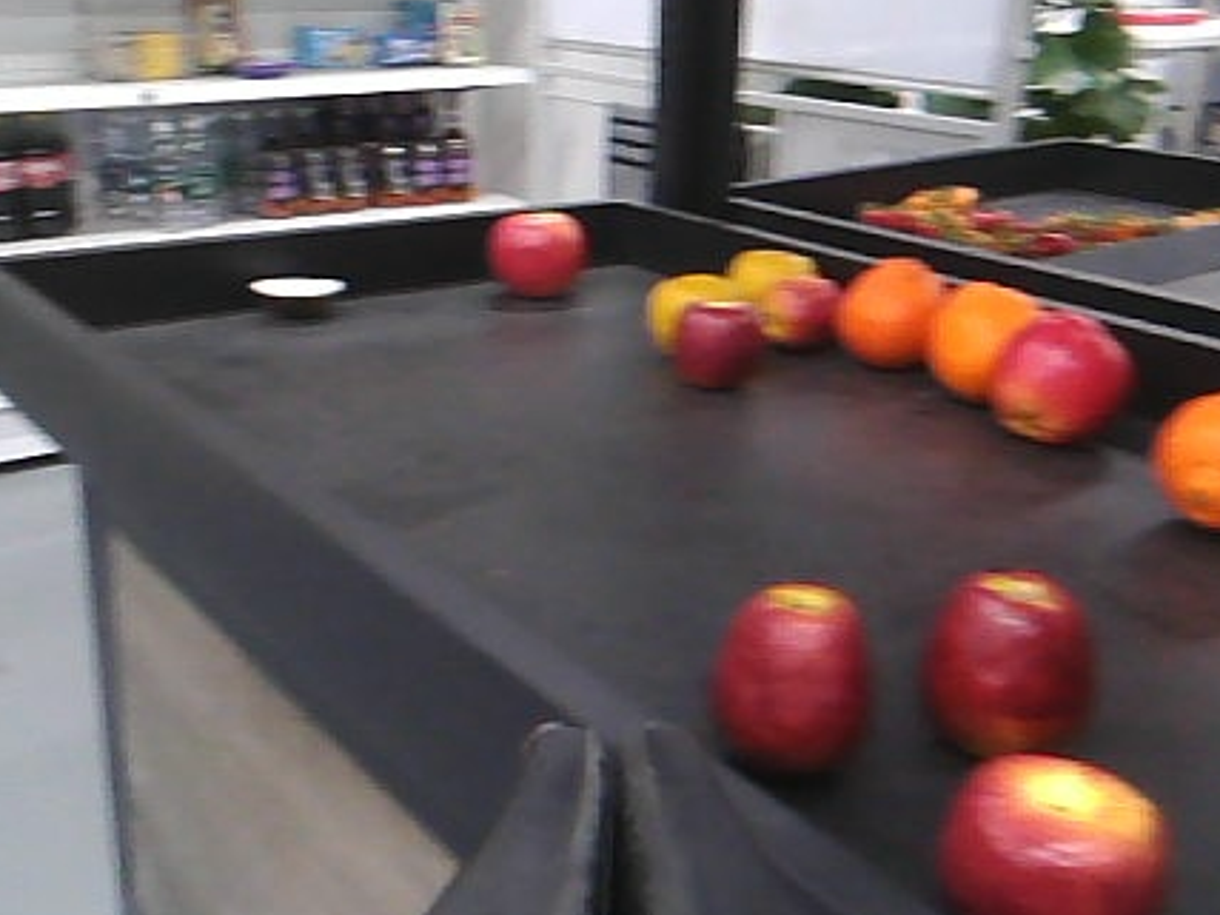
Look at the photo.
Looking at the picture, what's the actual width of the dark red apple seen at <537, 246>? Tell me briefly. I'd put it at 0.10 m.
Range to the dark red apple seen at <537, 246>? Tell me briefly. Depth: 1.41 m.
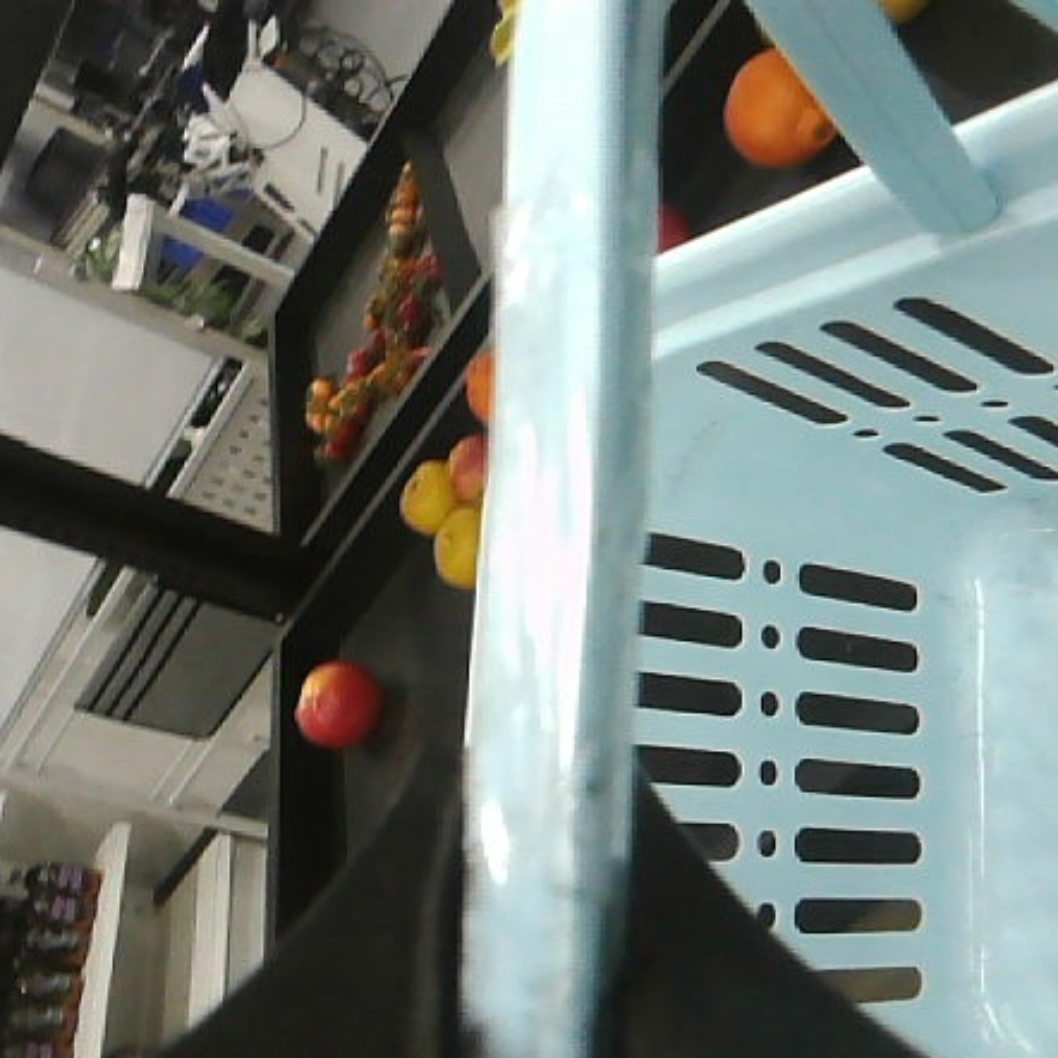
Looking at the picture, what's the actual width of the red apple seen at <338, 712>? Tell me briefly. I'd put it at 0.09 m.
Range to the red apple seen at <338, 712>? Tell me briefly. Depth: 1.24 m.
